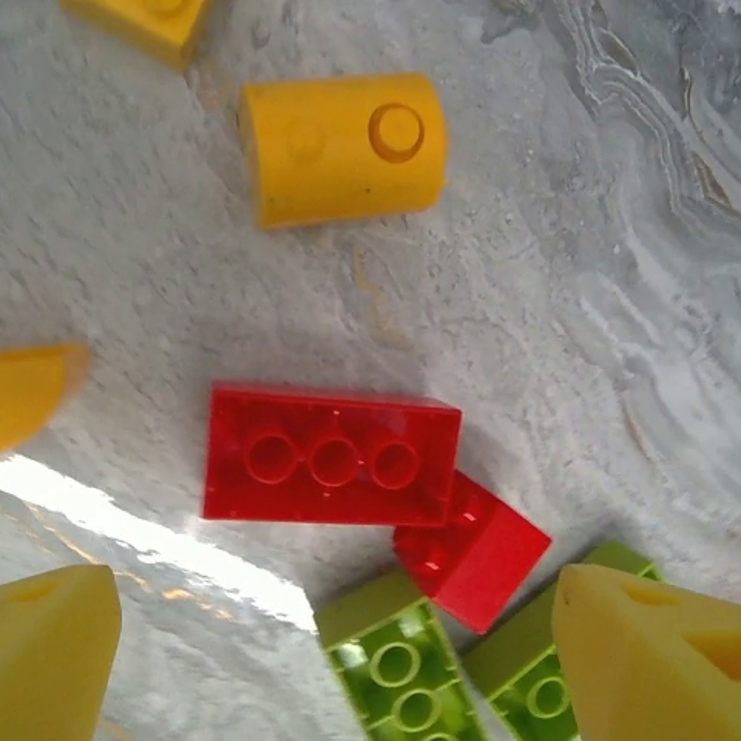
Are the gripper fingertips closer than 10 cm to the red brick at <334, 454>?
Yes
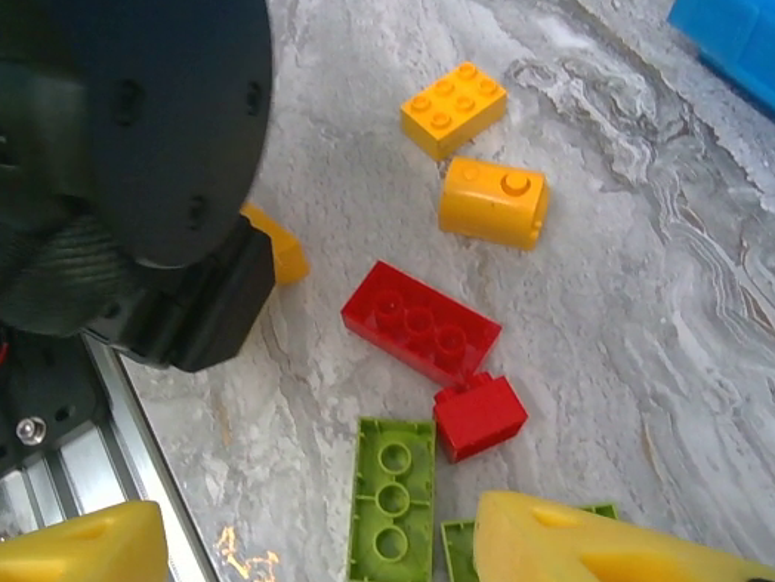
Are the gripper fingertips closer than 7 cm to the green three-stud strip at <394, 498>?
No
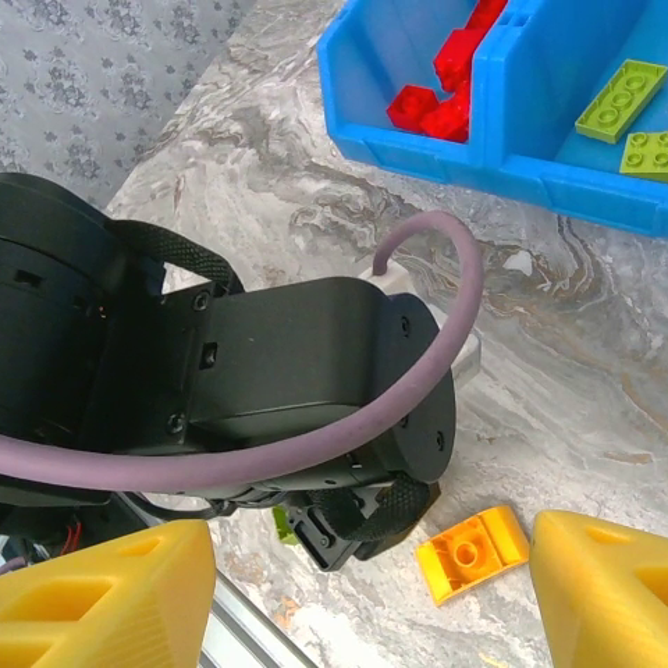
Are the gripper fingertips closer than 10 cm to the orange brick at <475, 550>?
No
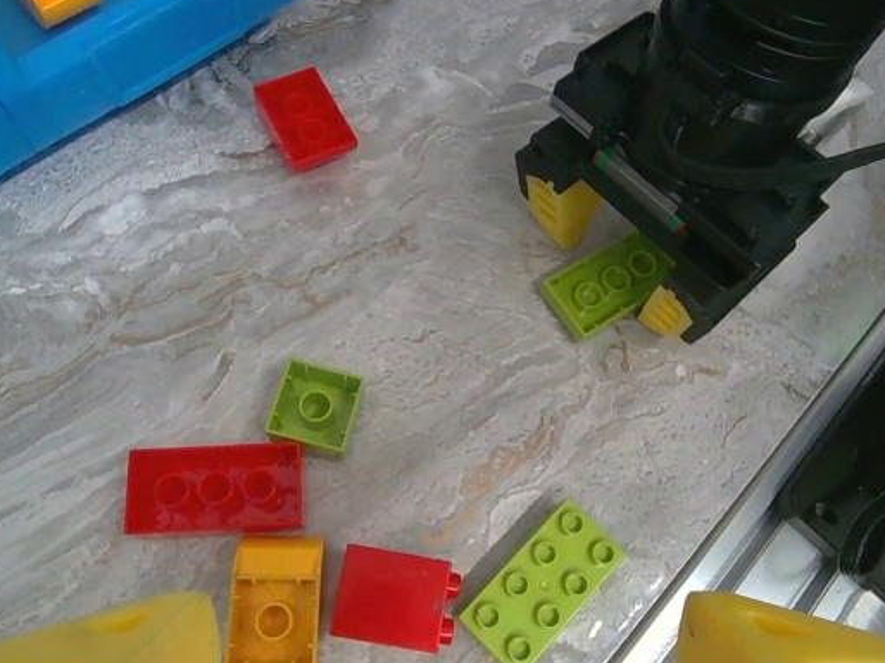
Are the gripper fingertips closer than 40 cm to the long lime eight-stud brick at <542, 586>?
Yes
